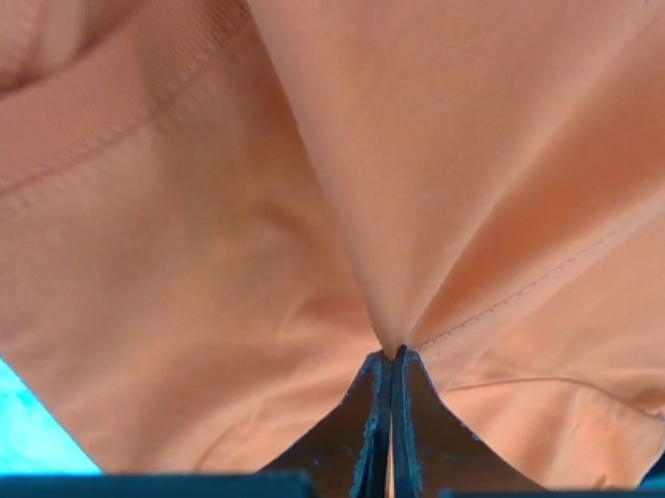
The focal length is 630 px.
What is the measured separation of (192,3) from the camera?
0.480 feet

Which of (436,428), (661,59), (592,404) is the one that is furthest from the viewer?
(592,404)

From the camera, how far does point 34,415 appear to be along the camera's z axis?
18.6 centimetres

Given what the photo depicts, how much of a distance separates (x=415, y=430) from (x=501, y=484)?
0.89 inches

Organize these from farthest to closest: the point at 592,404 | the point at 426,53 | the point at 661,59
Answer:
the point at 592,404, the point at 661,59, the point at 426,53

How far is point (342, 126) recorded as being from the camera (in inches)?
5.33

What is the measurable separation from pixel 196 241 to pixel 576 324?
0.14 meters

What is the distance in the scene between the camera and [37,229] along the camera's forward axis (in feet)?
0.53

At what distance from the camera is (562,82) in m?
0.15

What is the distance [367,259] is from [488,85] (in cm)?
5.0

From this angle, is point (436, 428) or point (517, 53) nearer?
point (436, 428)

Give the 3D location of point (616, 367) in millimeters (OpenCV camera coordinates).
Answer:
(114, 48, 239)

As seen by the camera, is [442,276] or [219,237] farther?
[219,237]

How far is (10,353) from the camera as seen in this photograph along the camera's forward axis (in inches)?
6.88

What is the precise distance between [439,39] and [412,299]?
0.06 m

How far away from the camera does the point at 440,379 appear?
7.35 inches

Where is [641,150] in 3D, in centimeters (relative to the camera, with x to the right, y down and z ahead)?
(8.6, -2.7, 16.7)

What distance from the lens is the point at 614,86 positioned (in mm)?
162

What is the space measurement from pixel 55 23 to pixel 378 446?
113 millimetres

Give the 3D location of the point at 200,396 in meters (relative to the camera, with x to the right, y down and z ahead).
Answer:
(-0.040, 0.046, 0.195)

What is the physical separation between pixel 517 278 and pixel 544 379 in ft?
0.28

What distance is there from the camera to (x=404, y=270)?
0.14m

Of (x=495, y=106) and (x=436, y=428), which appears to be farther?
(x=495, y=106)
